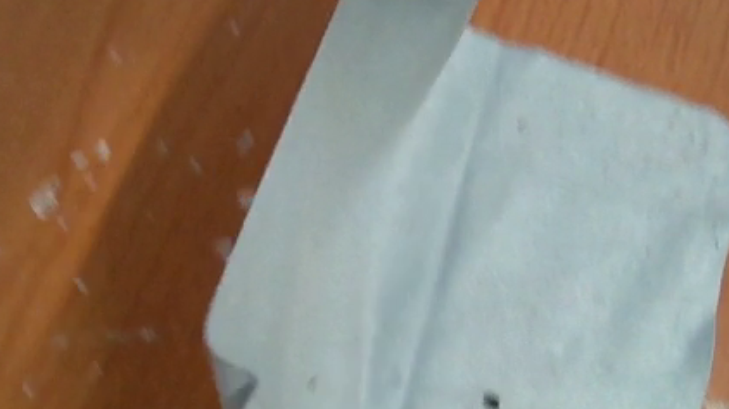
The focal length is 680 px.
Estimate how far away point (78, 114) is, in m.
0.152
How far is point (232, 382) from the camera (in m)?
0.137
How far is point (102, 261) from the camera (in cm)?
14.4
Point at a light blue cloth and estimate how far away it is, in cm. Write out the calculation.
Pixel: (488, 214)
Opposite edges: (225, 273), (709, 368)
Size in pixels = √((709 - 225)² + (368 - 273)²) = 493 px
Real size ≈ 10.7 cm
Depth = focal length × real size / size in pixels = 680 × 10.7 / 493 = 14.8 cm
